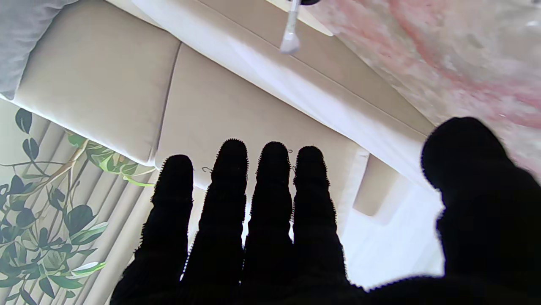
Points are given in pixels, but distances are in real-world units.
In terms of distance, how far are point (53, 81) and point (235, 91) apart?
0.926ft

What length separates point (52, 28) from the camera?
1.163 feet

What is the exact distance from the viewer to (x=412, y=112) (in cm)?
49.6

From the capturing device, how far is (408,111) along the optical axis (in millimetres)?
492

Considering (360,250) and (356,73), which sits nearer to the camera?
(356,73)

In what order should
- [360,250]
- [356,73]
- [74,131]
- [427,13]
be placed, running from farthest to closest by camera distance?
[360,250] > [356,73] > [74,131] > [427,13]

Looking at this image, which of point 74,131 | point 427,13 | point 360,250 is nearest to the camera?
point 427,13

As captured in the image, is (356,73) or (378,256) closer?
(356,73)

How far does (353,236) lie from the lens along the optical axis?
54.2cm

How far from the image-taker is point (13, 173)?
35.9cm

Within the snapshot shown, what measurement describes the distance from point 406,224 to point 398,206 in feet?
0.200

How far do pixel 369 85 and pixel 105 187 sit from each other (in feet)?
1.696

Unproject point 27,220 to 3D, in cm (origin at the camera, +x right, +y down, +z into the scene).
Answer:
(-39.0, 11.5, 37.5)

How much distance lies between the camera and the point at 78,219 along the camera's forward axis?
390 millimetres

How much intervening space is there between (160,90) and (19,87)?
0.203m

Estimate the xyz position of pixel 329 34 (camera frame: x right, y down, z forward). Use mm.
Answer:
(124, -216, 427)

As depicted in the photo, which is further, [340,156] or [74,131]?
[340,156]

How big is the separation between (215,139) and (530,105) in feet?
1.472

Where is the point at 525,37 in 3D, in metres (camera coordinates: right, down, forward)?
(0.255, -0.110, 0.217)

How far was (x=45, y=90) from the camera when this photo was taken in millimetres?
352

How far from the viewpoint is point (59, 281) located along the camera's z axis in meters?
0.400

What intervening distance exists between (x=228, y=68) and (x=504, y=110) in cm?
42.7

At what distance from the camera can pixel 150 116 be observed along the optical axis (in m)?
0.392
